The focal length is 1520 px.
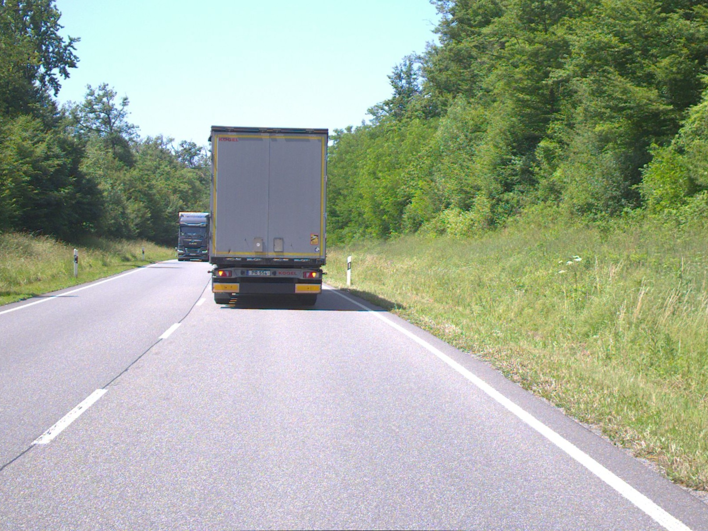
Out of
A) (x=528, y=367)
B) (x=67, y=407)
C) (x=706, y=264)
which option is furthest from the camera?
(x=706, y=264)

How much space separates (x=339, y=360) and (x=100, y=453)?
8876mm

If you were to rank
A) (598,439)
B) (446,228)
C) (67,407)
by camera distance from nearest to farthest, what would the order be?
1. (598,439)
2. (67,407)
3. (446,228)

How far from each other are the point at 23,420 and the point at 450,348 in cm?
1011

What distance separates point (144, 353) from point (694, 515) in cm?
1229

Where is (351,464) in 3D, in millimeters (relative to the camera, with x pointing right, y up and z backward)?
(-20, -1365, -10476)

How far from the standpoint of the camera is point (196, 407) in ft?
45.7

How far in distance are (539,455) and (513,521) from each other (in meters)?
2.59

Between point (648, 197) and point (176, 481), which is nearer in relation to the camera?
point (176, 481)

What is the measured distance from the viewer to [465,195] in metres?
73.2

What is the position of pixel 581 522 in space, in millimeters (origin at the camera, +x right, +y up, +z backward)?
(1254, -1409, -8387)

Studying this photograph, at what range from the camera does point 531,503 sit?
29.1 feet

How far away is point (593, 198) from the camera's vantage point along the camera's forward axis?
156 feet

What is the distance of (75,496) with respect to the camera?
9.04 m

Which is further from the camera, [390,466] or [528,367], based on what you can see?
[528,367]

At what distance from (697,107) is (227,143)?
599 inches

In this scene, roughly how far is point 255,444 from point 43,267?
41465 mm

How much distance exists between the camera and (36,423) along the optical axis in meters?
12.5

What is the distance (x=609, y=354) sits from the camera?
2087cm

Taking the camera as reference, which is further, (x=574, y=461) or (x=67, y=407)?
(x=67, y=407)

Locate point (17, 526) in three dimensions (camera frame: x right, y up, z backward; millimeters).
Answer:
(-1793, -1378, -8060)

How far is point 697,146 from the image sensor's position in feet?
126

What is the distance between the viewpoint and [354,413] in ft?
44.2
